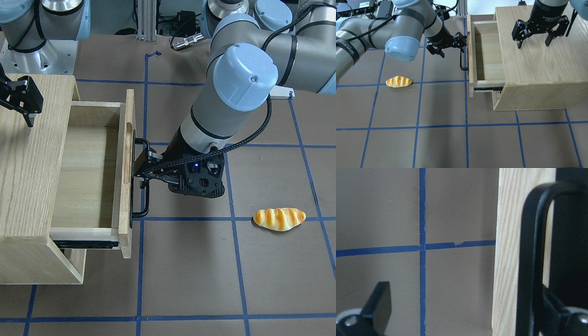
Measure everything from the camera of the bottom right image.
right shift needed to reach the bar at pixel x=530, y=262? Yep.
